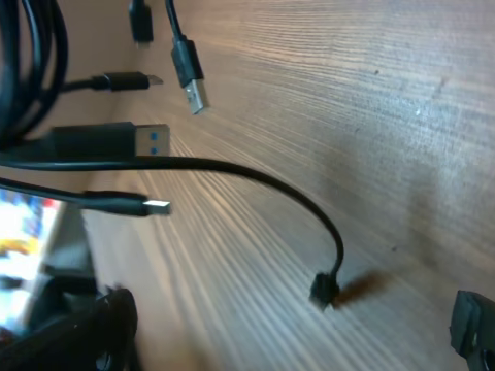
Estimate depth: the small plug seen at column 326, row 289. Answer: 19.7 cm.
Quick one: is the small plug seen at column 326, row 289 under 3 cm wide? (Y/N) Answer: Y.
